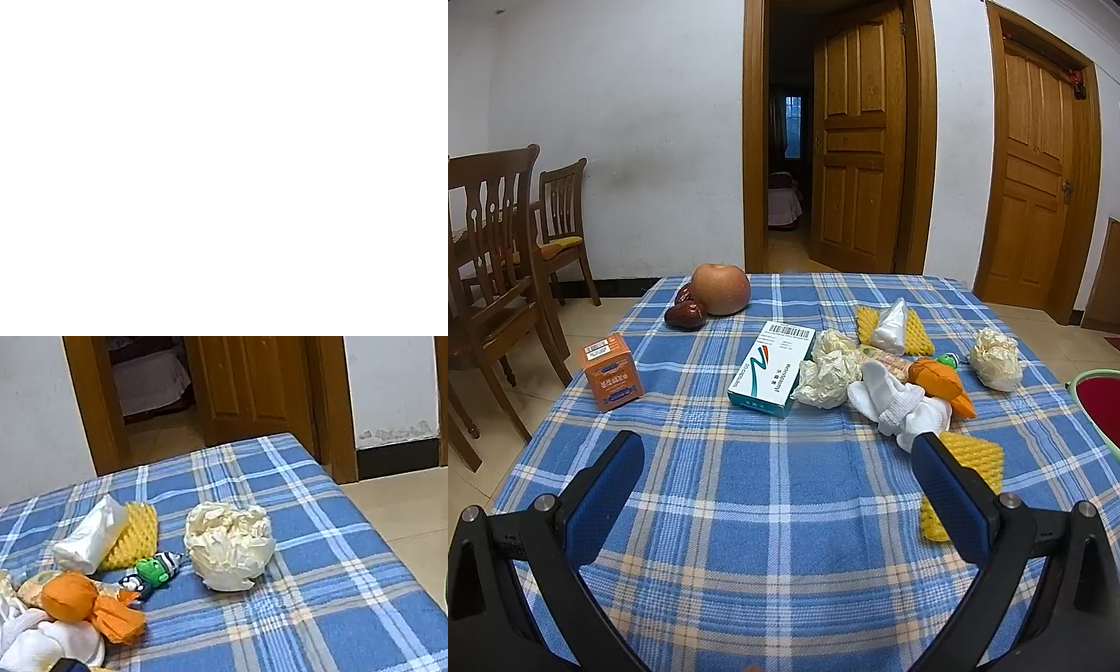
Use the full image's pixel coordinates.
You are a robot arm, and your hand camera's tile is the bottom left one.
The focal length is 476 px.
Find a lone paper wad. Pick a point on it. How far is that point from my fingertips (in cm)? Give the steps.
Where the fingertips would meet: at (290, 657), depth ≈ 12.9 cm
Lone paper wad: at (228, 542), depth ≈ 30.0 cm
Ahead = object depth - fingertip depth = 30.0 - 12.9 = 17.1 cm
Right of the fingertips ≈ -3.8 cm
Down from the fingertips ≈ -2.6 cm
Distance = √(ahead² + right² + down²) = √(17.1² + (-3.8)² + (-2.6)²) = 17.7 cm
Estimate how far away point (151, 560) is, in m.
0.33
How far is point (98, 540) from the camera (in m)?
0.35
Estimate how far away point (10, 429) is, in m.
1.55
